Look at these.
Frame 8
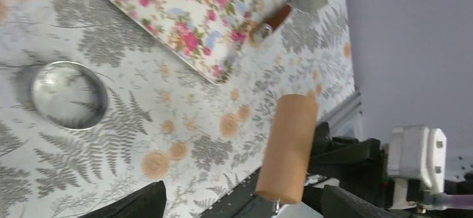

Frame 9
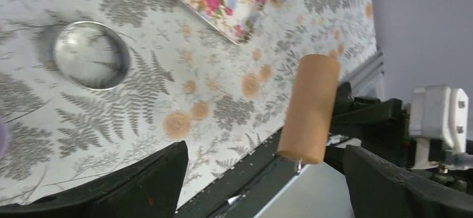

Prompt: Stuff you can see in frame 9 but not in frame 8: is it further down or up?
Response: down

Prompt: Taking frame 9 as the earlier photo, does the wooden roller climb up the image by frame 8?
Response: no

